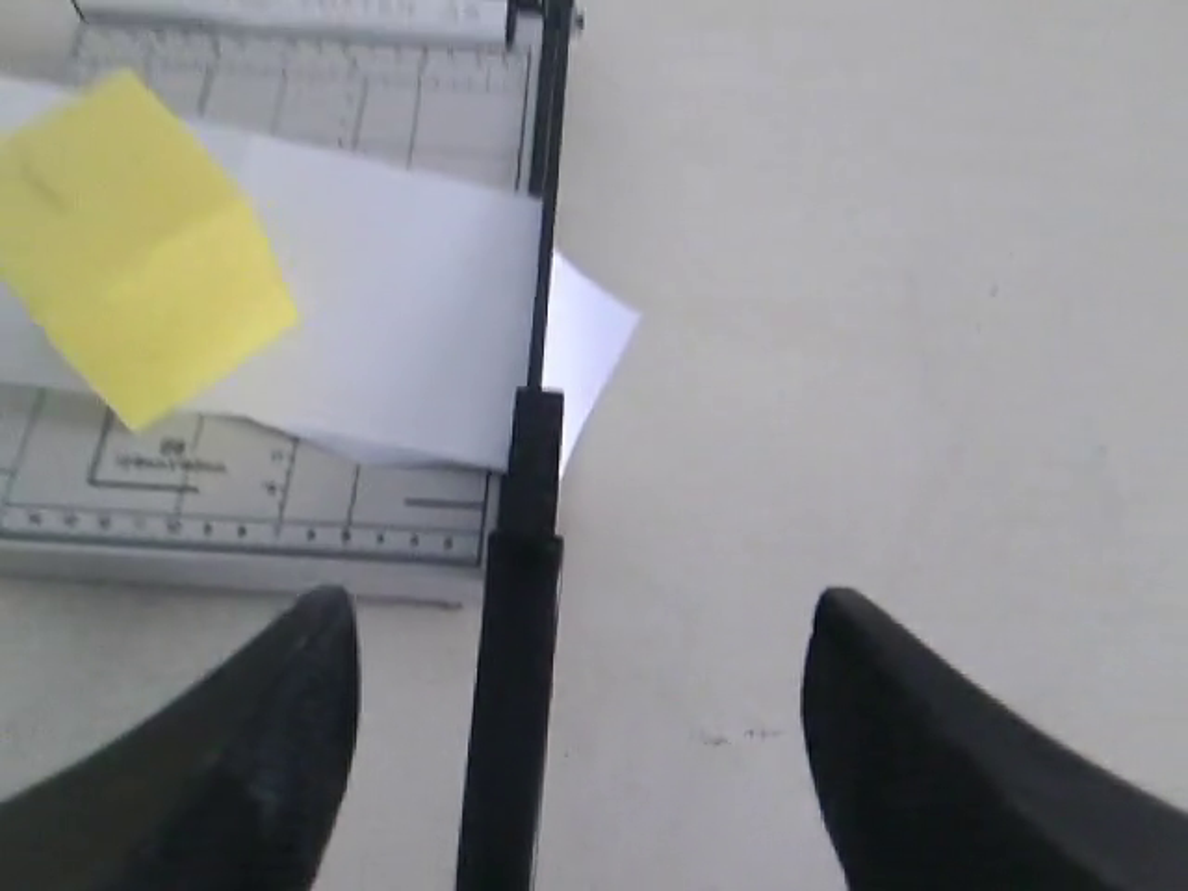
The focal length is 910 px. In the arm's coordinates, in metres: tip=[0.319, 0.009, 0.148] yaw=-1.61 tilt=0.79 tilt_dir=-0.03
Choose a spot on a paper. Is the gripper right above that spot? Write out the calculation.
Paper: pixel (134, 249)
Where the gripper would land: (574, 766)
Offset right in the picture ~ -0.119 m
Offset up in the picture ~ 0.119 m
Picture right, in the arm's axes = (cos(yaw), sin(yaw)) = (cos(-1.61), sin(-1.61)) = (-0.039, -0.999)
Picture up, in the arm's axes = (-sin(yaw), cos(yaw)) = (0.999, -0.039)
Move = offset right * picture right + offset up * picture up = -0.119 * (-0.039, -0.999) + 0.119 * (0.999, -0.039) = (0.124, 0.114) m
Goal = tip + move = (0.319, 0.009) + (0.124, 0.114) = (0.443, 0.123) m
Length of the move = sqrt(0.124**2 + 0.114**2) = 0.168 m
Lined up (within 0.02 m)? 0.168 >= 0.02, so no
